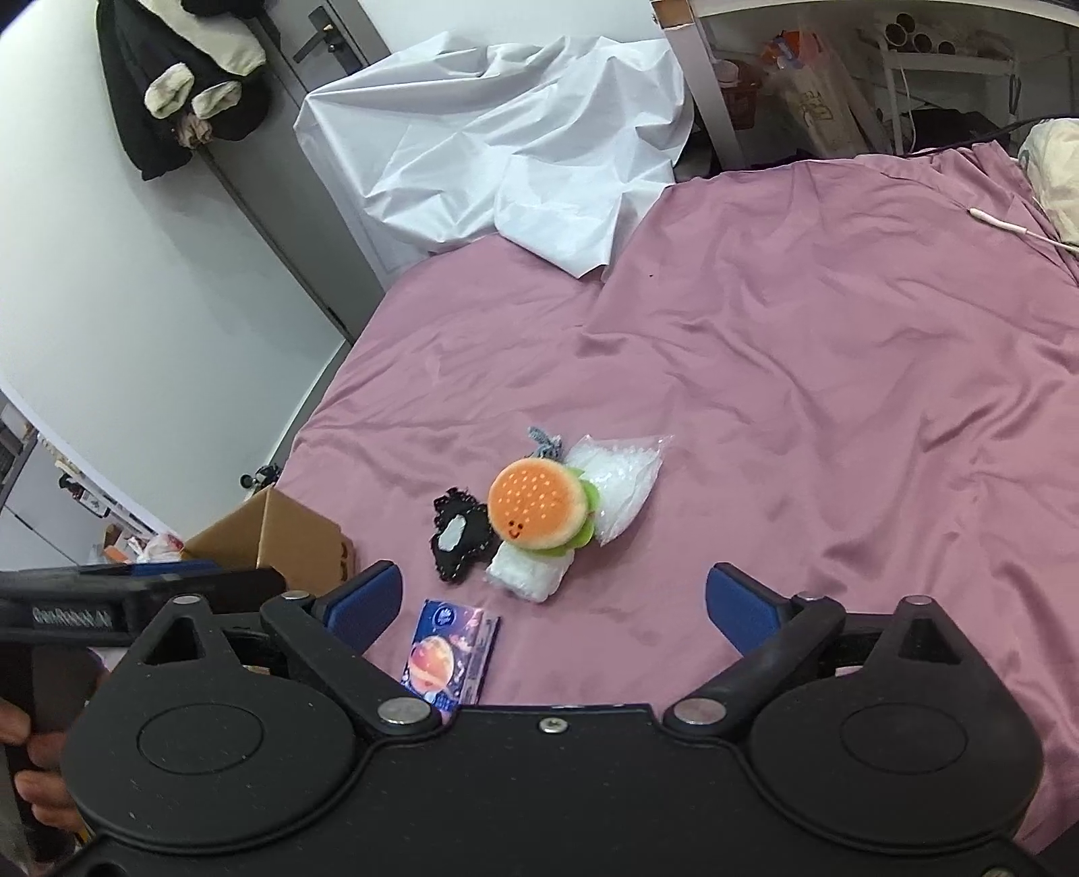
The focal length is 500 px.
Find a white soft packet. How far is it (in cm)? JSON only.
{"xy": [528, 572], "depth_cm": 27.5}
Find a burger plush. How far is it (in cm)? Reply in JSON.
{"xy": [538, 504], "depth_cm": 26.1}
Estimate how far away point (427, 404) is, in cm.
47.5
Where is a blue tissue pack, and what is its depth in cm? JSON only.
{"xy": [450, 655], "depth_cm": 27.6}
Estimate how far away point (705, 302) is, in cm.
38.4
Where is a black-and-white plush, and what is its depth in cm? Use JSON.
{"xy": [459, 533], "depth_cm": 33.2}
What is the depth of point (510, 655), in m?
0.278
